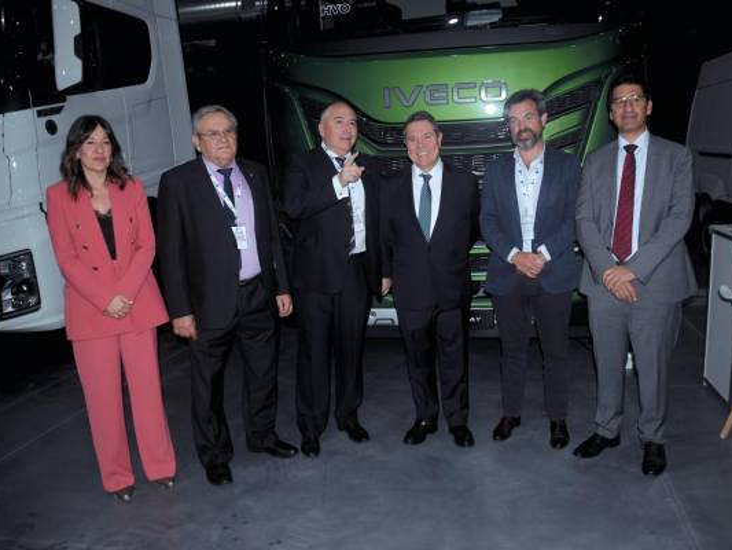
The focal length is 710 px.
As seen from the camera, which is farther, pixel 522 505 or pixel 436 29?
pixel 436 29

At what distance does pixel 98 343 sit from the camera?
3.09 m

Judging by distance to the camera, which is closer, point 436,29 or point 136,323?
point 136,323

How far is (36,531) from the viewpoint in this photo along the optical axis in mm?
3023

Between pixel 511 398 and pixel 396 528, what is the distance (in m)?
1.09

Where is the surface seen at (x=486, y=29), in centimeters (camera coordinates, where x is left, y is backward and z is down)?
(-71, -419, -145)

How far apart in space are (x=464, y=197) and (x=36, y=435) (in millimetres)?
2720

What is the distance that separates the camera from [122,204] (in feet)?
10.1

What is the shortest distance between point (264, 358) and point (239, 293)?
368mm

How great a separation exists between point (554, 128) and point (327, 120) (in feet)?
4.94

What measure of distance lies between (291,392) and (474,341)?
1.60 m

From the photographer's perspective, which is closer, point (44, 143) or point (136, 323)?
point (136, 323)

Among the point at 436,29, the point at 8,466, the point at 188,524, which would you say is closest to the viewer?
the point at 188,524

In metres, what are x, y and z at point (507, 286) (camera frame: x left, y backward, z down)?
(-0.69, -3.46, 0.06)

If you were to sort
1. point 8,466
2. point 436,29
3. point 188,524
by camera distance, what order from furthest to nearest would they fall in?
point 436,29, point 8,466, point 188,524

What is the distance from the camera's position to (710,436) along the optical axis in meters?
3.57

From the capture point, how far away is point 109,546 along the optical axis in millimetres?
2871

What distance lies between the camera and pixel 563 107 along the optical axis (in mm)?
4118

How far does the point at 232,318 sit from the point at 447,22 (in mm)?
2371

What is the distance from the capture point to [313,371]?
11.8ft

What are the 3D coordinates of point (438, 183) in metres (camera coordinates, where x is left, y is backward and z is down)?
(-0.36, -3.47, -0.45)

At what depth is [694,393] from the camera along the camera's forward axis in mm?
4146

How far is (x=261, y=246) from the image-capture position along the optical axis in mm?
3333
